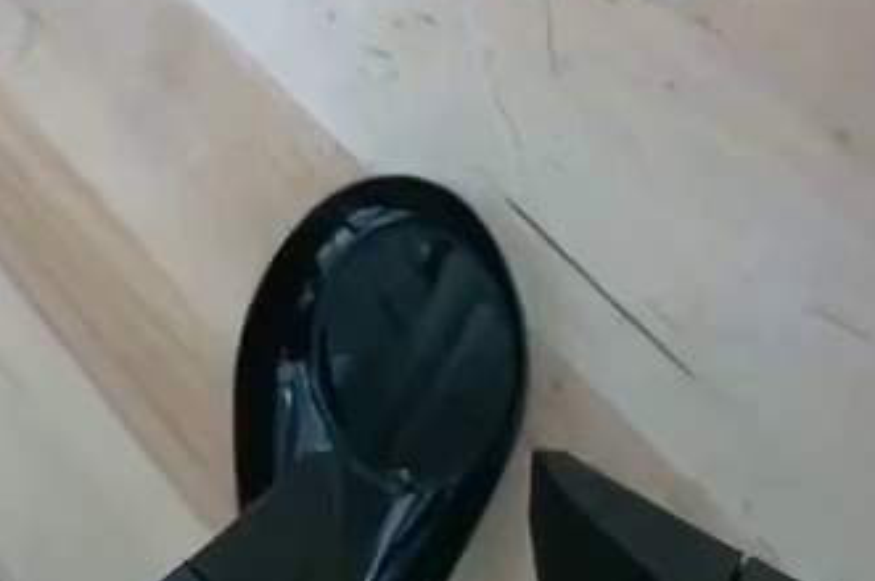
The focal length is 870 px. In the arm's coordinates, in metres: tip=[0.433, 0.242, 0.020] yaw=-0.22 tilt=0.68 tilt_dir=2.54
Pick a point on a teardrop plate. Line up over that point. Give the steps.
Teardrop plate: at (392, 371)
Where the gripper would land: (514, 470)
Gap right in the image ≈ -0.018 m
Gap up in the image ≈ 0.013 m
Image right, in the arm's axes = (cos(yaw), sin(yaw)) = (cos(-0.22), sin(-0.22)) = (0.976, -0.218)
Image up, in the arm's axes = (-sin(yaw), cos(yaw)) = (0.218, 0.976)
Move = gap right × image right + gap up × image up = -0.018 × (0.976, -0.218) + 0.013 × (0.218, 0.976) = (-0.015, 0.017) m
Target = tip + move = (0.433, 0.242) + (-0.015, 0.017) = (0.418, 0.259) m
Length of the move = √((-0.015)² + 0.017²) = 0.023 m
Lined up before moving (within 0.02 m)? 0.023 ≥ 0.02, so no
